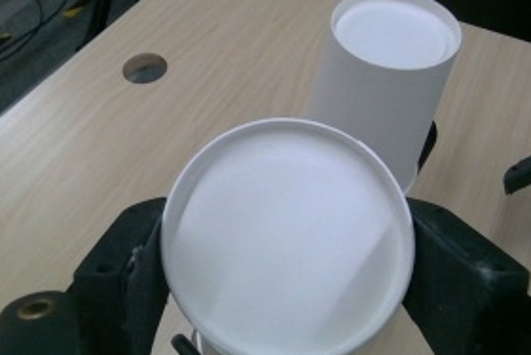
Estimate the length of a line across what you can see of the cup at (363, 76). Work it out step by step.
Physical size ≈ 5.4 cm
Opposite edges: (320, 61), (439, 102)
Apparent size = sqrt((439 - 320)^2 + (102 - 61)^2) = 126 px
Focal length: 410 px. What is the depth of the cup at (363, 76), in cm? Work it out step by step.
Depth = focal length * physical size / apparent size = 410 * 5.4 / 126 = 17.6 cm
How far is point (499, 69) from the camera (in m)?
0.439
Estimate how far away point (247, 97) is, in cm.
42.3
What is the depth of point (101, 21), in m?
1.364
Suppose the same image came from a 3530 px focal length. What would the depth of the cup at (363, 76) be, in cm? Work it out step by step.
Depth = focal length * physical size / apparent size = 3530 * 5.4 / 126 = 151.3 cm
